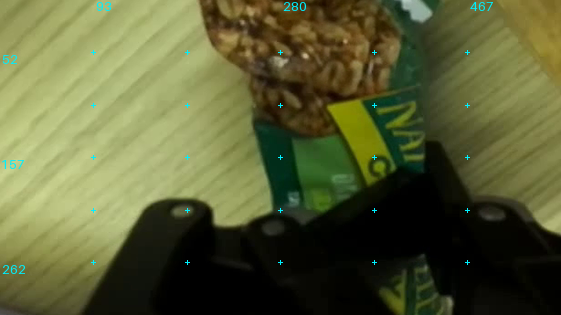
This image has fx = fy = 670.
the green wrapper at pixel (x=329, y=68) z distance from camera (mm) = 148
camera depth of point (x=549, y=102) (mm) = 177
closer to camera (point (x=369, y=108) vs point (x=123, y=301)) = point (x=123, y=301)
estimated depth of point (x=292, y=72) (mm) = 148
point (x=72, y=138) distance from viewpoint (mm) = 186
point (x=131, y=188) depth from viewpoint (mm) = 189
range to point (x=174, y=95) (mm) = 181
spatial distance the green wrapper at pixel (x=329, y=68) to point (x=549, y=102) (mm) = 68
